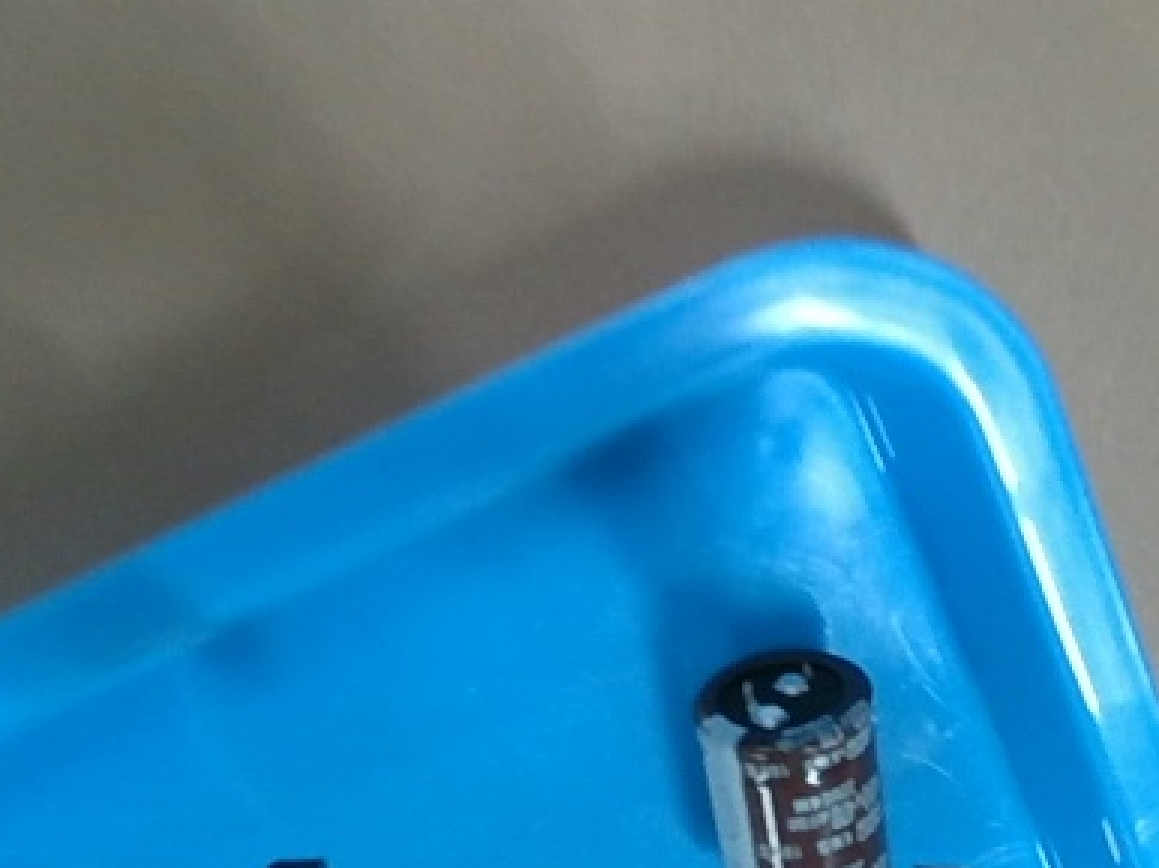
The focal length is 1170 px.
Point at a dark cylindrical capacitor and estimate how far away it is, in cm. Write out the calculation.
Pixel: (785, 719)
Endpoints: (717, 816), (881, 796)
Apparent size = √((881 - 717)² + (816 - 796)²) = 165 px
Physical size ≈ 2.8 cm
Distance from the camera = focal length · physical size / apparent size = 1170 · 2.8 / 165 = 19.9 cm
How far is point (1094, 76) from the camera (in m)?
0.18
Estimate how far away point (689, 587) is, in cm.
20.3
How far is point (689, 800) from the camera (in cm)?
22.0
